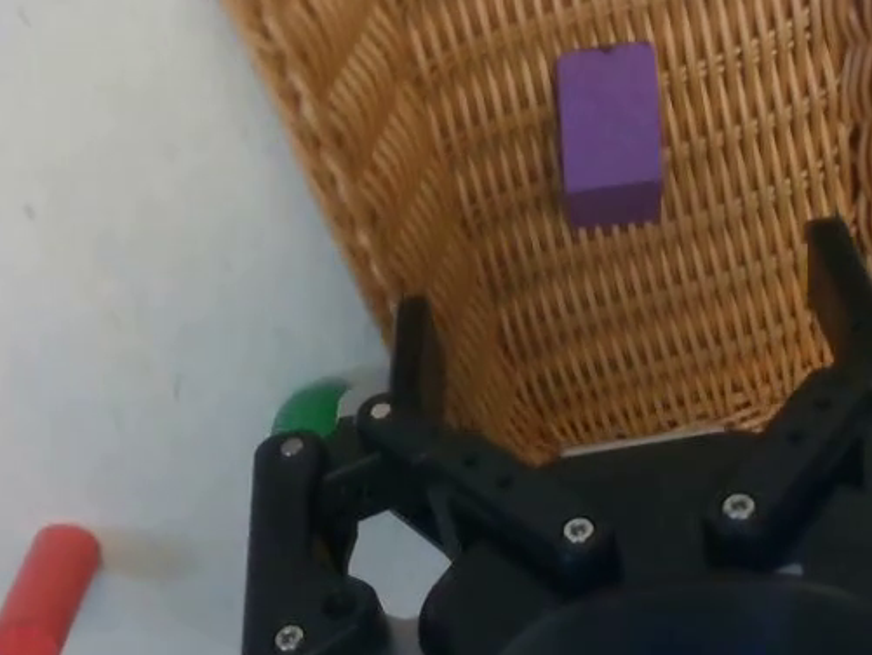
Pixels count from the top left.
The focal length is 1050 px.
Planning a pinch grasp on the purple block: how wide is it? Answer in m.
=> 0.031 metres
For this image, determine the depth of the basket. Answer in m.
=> 0.341 metres
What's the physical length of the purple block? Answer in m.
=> 0.055 metres
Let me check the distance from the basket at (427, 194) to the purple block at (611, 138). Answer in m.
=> 0.061 metres
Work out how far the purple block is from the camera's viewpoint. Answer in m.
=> 0.320 metres
